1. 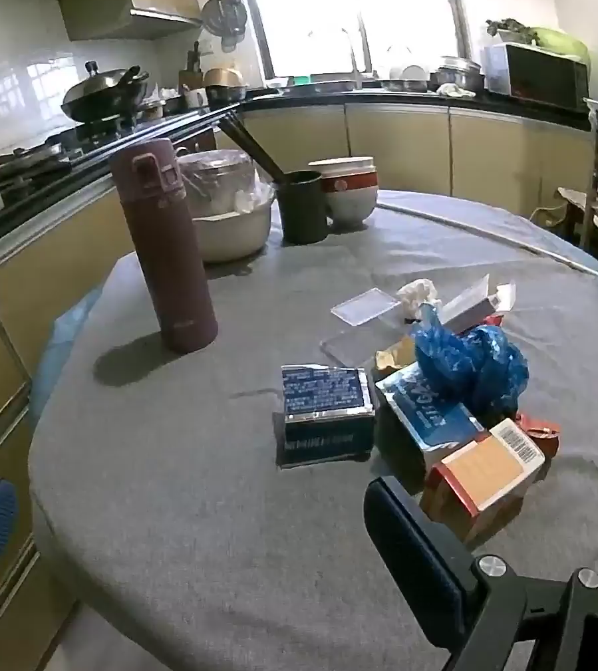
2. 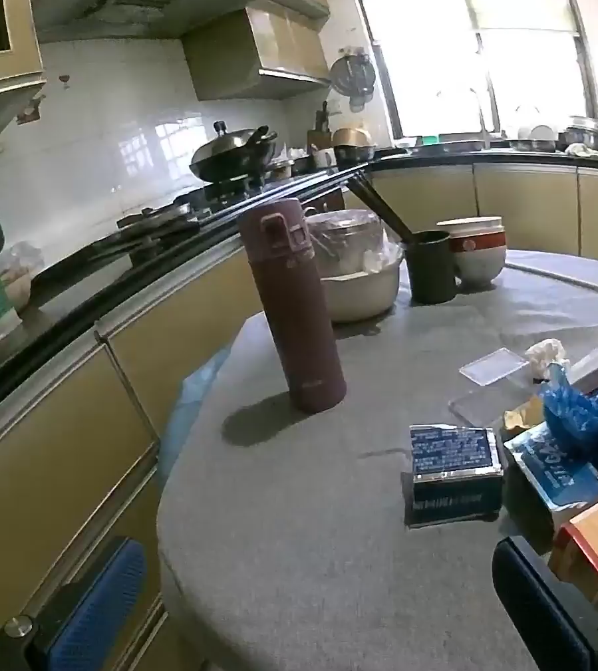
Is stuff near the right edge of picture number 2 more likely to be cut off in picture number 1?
No.

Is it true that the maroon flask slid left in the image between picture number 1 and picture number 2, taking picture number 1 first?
No.

